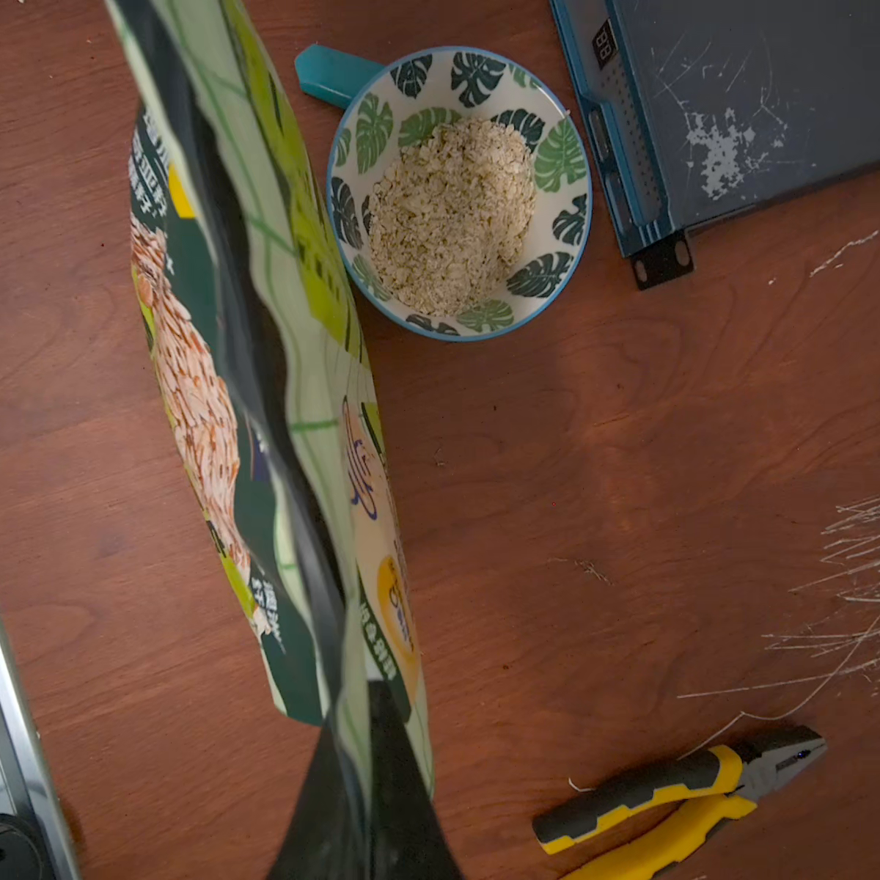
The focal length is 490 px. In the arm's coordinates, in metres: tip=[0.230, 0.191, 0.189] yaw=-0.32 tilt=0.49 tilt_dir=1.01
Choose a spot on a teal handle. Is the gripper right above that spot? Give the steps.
Teal handle: at (335, 75)
Where the gripper would land: (328, 532)
Offset right in the image ≈ 0.000 m
Offset up in the image ≈ 0.230 m
Image right, in the arm's axes = (cos(yaw), sin(yaw)) = (cos(-0.32), sin(-0.32)) = (0.949, -0.315)
Image up, in the arm's axes = (-sin(yaw), cos(yaw)) = (0.315, 0.949)
Move = offset right * image right + offset up * image up = 0.000 * (0.949, -0.315) + 0.230 * (0.315, 0.949) = (0.072, 0.218) m
New position = tip + move = (0.230, 0.191) + (0.072, 0.218) = (0.302, 0.409) m
Length of the move = sqrt(0.072^2 + 0.218^2) = 0.230 m
Lined up (within 0.02 m)? 0.230 >= 0.02, so no
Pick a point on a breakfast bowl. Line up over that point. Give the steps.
Breakfast bowl: at (447, 83)
Where the gripper would land: (328, 532)
Offset right in the image ≈ 0.052 m
Offset up in the image ≈ 0.208 m
Image right, in the arm's axes = (cos(yaw), sin(yaw)) = (cos(-0.32), sin(-0.32)) = (0.949, -0.315)
Image up, in the arm's axes = (-sin(yaw), cos(yaw)) = (0.315, 0.949)
Move = offset right * image right + offset up * image up = 0.052 * (0.949, -0.315) + 0.208 * (0.315, 0.949) = (0.115, 0.181) m
New position = tip + move = (0.230, 0.191) + (0.115, 0.181) = (0.345, 0.372) m
Length of the move = sqrt(0.115^2 + 0.181^2) = 0.214 m
Already lined up (within 0.02 m)? 0.214 >= 0.02, so no
